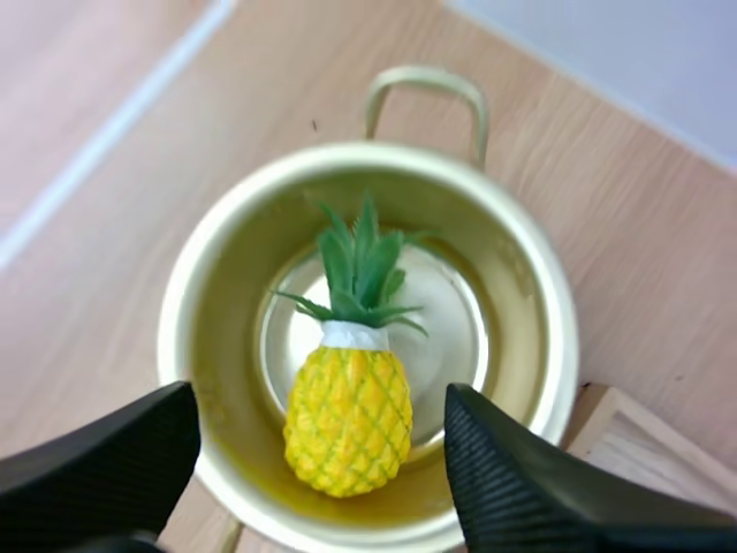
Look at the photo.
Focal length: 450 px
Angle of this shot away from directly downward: 13°
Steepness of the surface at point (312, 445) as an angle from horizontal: 18°
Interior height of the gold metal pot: 70 mm
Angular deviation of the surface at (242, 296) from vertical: 10°
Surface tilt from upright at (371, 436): 69°
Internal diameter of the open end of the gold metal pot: 147 mm
